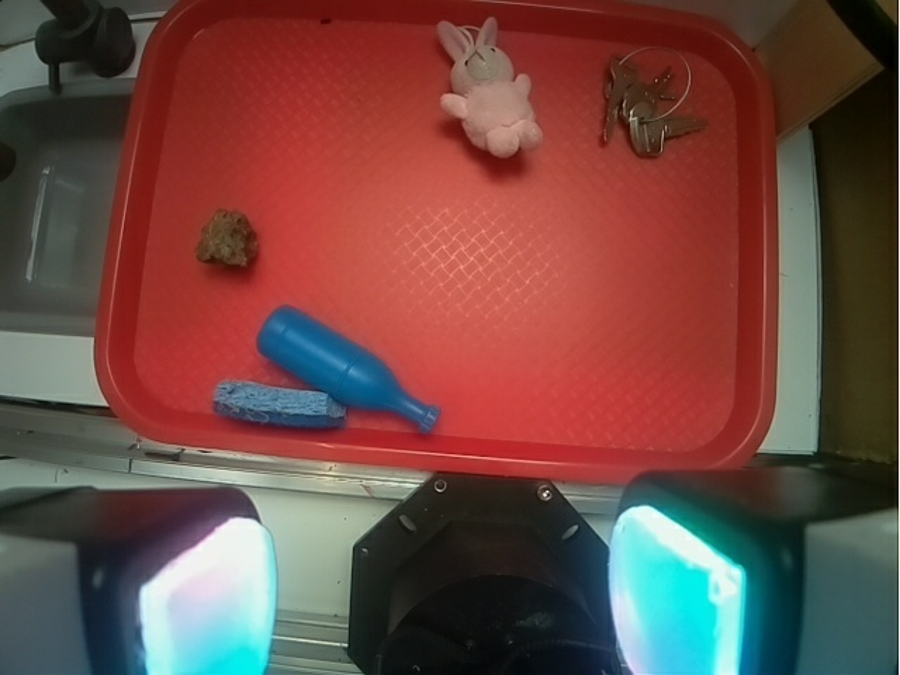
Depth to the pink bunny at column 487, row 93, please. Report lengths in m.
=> About 0.284 m from the camera.
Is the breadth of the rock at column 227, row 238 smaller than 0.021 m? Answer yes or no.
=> No
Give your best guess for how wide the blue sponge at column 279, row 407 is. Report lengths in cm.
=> 2.3 cm
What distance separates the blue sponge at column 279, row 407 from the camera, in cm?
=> It's about 26.9 cm away.
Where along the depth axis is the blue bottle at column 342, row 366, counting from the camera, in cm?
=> Depth: 26.7 cm.
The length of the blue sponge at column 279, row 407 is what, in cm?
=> 7.8 cm end to end.
